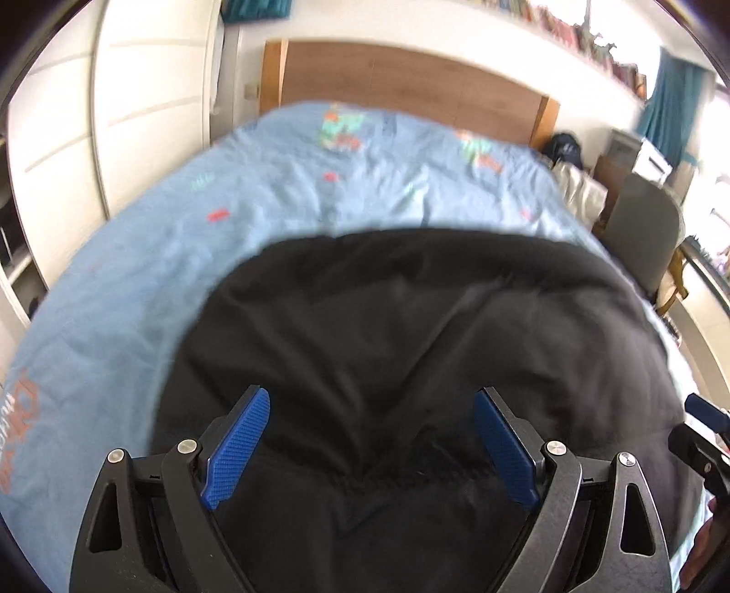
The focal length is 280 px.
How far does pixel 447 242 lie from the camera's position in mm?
169

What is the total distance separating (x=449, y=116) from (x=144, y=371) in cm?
147.5

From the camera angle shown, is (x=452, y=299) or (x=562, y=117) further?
(x=562, y=117)

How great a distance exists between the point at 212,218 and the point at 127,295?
0.213 metres

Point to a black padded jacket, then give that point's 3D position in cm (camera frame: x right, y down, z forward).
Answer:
(411,347), at (2.2, 1.9, 14.1)

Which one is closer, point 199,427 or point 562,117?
point 199,427

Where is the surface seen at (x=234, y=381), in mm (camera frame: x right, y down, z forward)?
(-79, 41, 147)

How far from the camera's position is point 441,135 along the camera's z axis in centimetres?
95.9

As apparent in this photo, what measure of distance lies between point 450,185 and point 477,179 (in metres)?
0.170

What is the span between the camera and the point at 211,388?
0.492 feet

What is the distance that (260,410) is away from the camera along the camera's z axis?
10.2 cm

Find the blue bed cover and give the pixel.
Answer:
(137, 283)

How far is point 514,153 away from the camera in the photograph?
1.009 metres

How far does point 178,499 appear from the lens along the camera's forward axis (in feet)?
0.140

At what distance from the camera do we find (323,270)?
0.182 m

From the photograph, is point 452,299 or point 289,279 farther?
point 289,279

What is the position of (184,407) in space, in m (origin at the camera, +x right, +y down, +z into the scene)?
(-0.122, 0.064, 0.148)

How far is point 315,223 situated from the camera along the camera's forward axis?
436 mm

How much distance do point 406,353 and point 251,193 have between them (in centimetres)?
52.2
